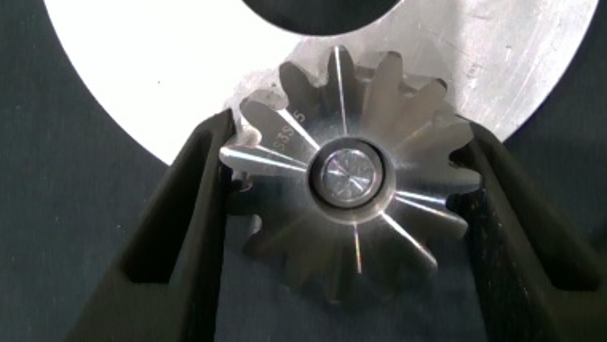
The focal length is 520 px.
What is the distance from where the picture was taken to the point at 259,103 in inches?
4.02

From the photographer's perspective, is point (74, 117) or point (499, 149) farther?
point (74, 117)

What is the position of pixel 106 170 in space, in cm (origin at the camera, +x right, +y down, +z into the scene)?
(-5.3, 0.0, 13.8)

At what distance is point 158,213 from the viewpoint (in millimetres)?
89

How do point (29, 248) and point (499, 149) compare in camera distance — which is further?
point (29, 248)

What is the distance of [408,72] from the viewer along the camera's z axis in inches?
4.89

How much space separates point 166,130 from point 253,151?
35mm

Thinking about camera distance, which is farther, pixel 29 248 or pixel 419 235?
pixel 29 248

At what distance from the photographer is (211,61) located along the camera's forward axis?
0.123 metres

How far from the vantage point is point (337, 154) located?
0.099m

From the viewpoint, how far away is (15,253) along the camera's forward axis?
0.143m

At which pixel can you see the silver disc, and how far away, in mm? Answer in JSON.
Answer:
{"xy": [106, 19], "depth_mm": 121}

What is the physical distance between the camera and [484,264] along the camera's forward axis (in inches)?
3.92

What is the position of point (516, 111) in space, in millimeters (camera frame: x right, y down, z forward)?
(52, -15, 127)

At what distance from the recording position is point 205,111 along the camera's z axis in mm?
126

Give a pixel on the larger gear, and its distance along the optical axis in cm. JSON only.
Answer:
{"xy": [349, 184], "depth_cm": 10.0}

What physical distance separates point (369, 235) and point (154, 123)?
61 mm

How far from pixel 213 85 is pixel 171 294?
0.063 metres
